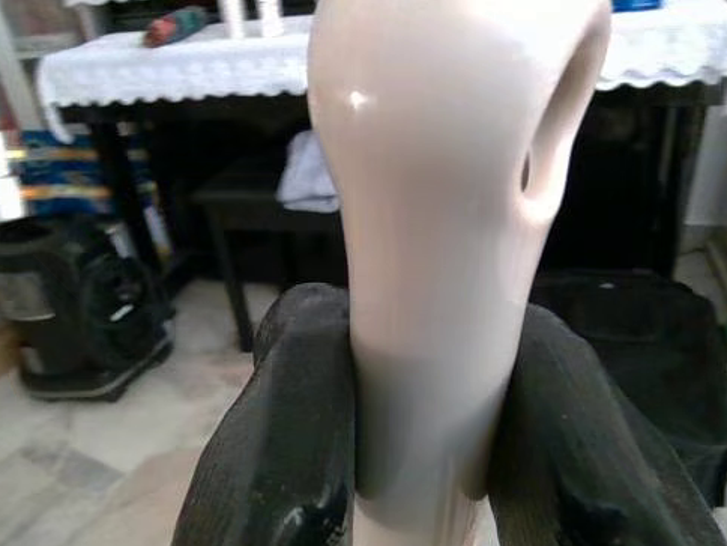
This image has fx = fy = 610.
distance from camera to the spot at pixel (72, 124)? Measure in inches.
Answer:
approximately 50.3 in
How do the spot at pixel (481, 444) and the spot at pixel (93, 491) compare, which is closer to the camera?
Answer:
the spot at pixel (481, 444)
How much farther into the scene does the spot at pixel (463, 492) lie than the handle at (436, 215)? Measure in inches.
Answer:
approximately 0.8 in
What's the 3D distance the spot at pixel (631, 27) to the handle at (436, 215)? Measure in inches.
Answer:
approximately 41.4 in
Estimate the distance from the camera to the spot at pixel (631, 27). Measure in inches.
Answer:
approximately 37.4 in
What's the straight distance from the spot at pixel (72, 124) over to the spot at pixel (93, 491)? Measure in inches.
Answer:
approximately 28.9 in
